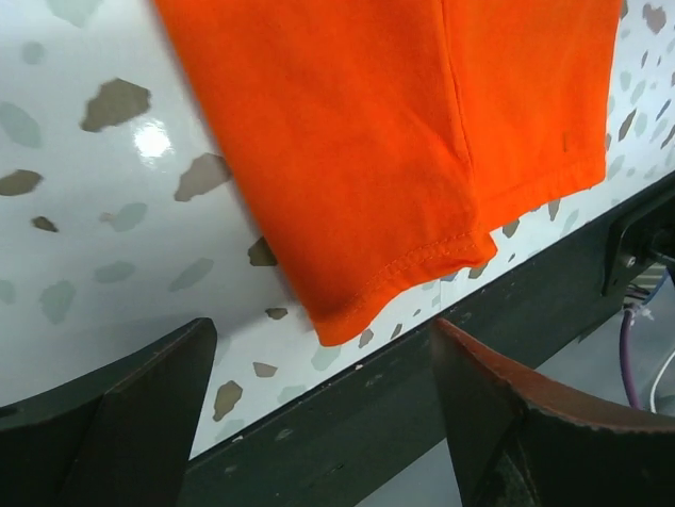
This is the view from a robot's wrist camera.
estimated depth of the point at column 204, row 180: 132mm
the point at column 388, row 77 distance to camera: 143mm
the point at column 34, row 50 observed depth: 98mm
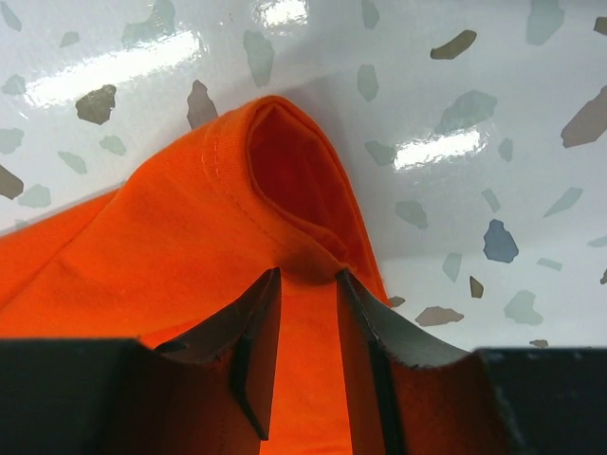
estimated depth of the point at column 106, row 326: 182mm
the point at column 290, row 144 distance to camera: 134mm
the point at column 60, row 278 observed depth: 168mm
